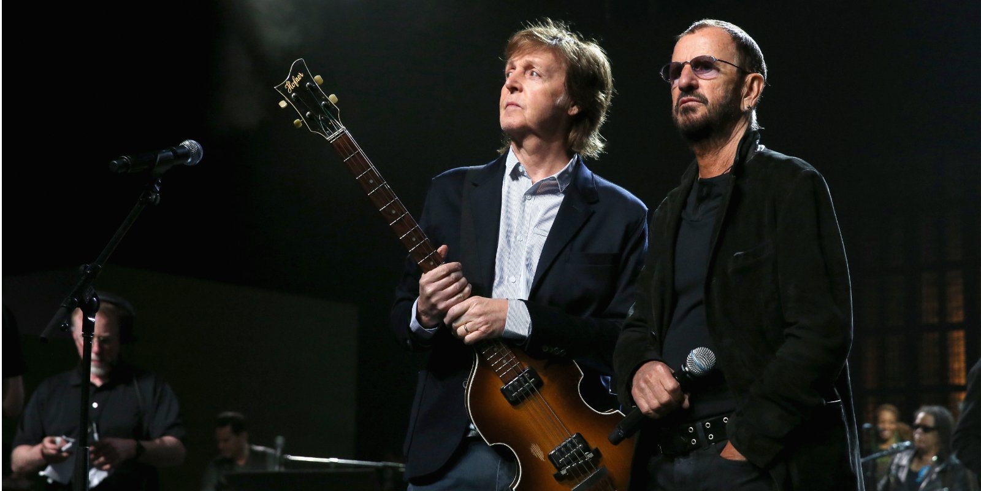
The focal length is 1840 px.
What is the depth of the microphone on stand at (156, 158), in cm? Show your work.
Opposite edges: (111, 171), (203, 148)
True span: about 27.2 cm
Span in pixels = sqrt((203 - 111)^2 + (171 - 148)^2) = 95 px
Distance from the camera = focal length * true span / span in pixels = 1840 * 27.2 / 95 = 526.8 cm
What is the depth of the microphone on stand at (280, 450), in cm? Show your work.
Opposite edges: (279, 435), (279, 470)
True span: about 29.2 cm
Span in pixels = 470 - 435 = 35 px
Distance from the camera = focal length * true span / span in pixels = 1840 * 29.2 / 35 = 1535.1 cm
